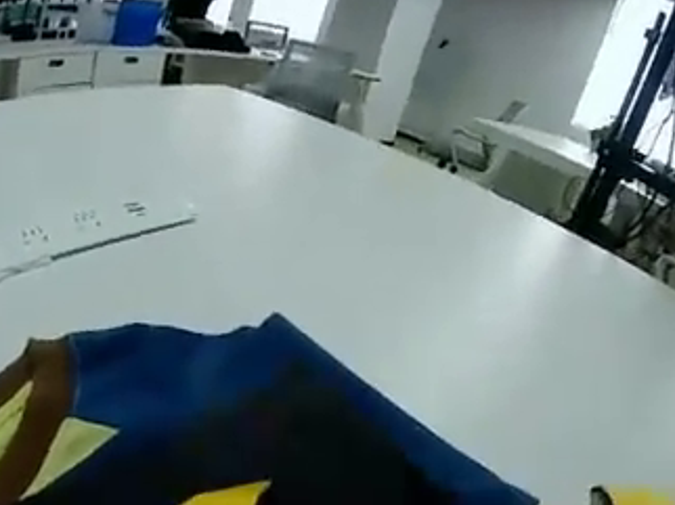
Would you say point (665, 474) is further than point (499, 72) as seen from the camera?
No

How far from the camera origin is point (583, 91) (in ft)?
12.60

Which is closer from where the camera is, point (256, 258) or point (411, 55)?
point (256, 258)

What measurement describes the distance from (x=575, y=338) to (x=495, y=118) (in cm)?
464.6

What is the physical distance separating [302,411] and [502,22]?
16.607 feet

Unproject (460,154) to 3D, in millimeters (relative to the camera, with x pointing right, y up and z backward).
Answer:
(800, 675, -2850)

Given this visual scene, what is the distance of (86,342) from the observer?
17.7 centimetres

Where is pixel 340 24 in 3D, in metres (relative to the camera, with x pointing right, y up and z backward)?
(-0.067, 2.251, -3.970)

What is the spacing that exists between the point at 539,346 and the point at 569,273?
17.6cm

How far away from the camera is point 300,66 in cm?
257.8

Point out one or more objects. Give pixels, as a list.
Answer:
- white strip (1,258)

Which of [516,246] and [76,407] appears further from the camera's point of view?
[516,246]

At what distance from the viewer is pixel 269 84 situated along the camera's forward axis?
258.4 cm

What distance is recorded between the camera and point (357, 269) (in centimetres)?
30.7

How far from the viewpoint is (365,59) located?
3875 millimetres

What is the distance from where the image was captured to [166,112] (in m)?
0.63

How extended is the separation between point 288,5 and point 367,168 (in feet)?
17.77

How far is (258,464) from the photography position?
0.14m
